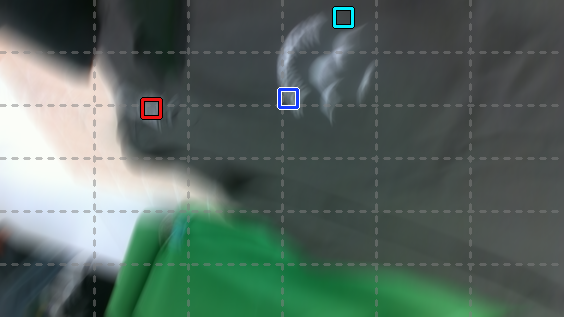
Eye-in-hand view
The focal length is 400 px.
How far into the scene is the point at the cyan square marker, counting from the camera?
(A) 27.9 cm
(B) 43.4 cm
(A) 27.9 cm
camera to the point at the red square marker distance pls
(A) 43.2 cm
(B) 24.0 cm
(A) 43.2 cm
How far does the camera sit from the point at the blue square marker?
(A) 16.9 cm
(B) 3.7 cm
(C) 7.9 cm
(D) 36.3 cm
(D) 36.3 cm
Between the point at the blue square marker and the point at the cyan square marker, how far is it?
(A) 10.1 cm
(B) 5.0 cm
(A) 10.1 cm
